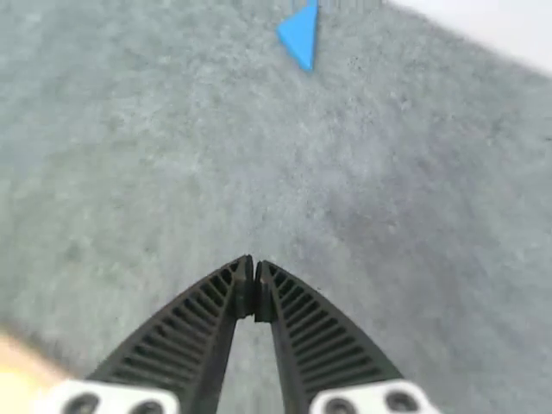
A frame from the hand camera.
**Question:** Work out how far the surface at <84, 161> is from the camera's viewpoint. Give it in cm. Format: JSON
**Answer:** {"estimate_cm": 21.7}

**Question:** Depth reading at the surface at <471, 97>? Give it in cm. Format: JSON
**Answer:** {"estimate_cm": 25.3}

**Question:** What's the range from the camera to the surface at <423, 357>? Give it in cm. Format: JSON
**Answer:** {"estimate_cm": 22.9}

